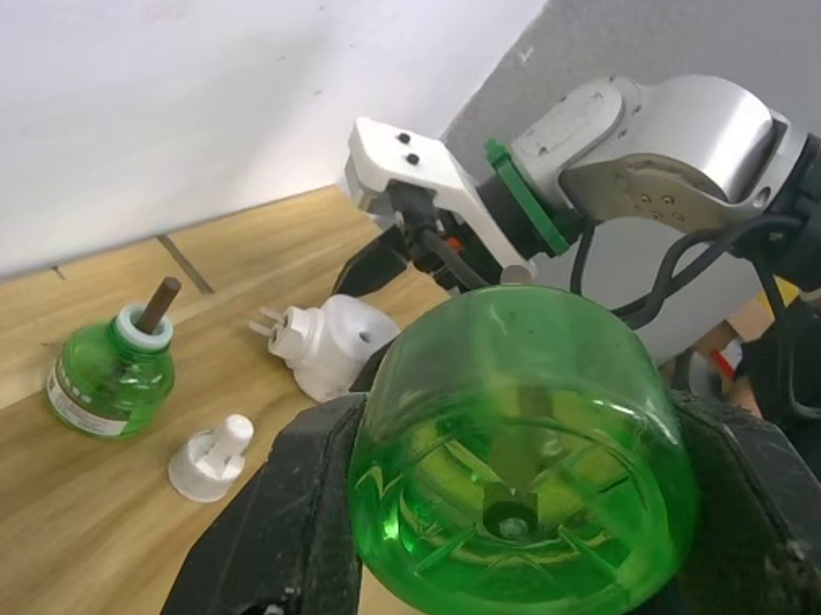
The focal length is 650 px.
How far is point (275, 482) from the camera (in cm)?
7.1
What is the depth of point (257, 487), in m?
0.070
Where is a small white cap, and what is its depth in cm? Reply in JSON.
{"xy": [205, 467], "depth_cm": 27.9}
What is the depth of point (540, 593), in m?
0.085
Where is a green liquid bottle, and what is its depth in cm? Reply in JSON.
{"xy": [111, 379], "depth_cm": 26.2}
